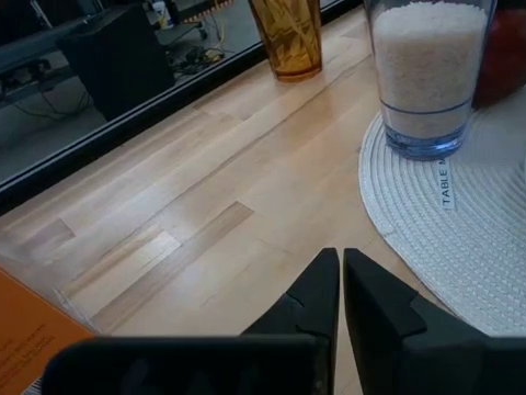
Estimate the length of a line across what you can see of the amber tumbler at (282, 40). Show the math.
Actual size ≈ 6.5 cm
Edge pixels: (262, 41), (320, 39)
Apparent size = √((320 − 262)² + (41 − 39)²) = 58 px
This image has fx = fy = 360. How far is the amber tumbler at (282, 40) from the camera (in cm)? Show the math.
Distance from the camera = focal length × actual size ÷ apparent size = 360 × 6.5 ÷ 58 = 40.3 cm
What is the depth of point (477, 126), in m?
0.29
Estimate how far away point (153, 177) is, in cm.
32.3
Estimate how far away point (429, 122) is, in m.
0.24
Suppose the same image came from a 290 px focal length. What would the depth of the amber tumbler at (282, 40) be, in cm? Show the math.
Distance from the camera = focal length × actual size ÷ apparent size = 290 × 6.5 ÷ 58 = 32.5 cm
